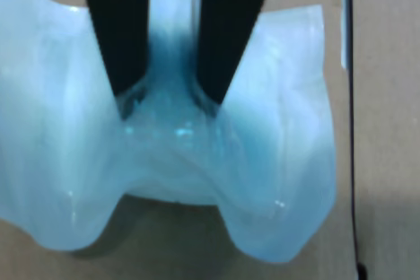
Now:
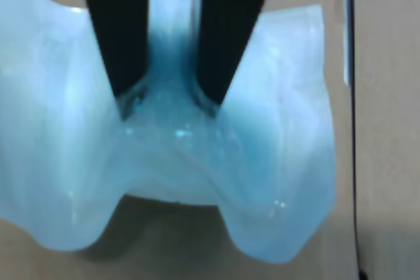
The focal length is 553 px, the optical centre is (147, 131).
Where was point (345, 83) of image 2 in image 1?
[342, 68]
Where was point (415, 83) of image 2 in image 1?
[415, 68]
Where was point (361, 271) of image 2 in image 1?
[359, 264]
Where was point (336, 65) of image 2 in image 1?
[333, 50]
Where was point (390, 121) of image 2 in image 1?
[390, 106]
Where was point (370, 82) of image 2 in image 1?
[368, 66]
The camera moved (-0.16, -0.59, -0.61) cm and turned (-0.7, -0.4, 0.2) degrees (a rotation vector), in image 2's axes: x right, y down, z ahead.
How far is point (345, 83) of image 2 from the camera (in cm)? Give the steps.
Same point in image 1: (342, 68)
Lens distortion: small
With the camera's turn undone = (342, 68) rotated by (0.7, 0.4, -0.2) degrees = (346, 60)
Shift in y = 60 - 83 = -23 px
Pixels from centre = 60 - 131 = -71 px
Depth = (focal length * move down - pixels from centre * move ahead) / shift = (553 * (-0.59) - (-71) * (-0.61)) / (-23) = (-326.27 - 43.31) / (-23) = -369.58 / (-23) = 16.1 cm
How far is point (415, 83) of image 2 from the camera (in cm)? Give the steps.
Same point in image 1: (415, 68)
Lens distortion: too large to triangulate
Depth by eye ~ 16.3 cm
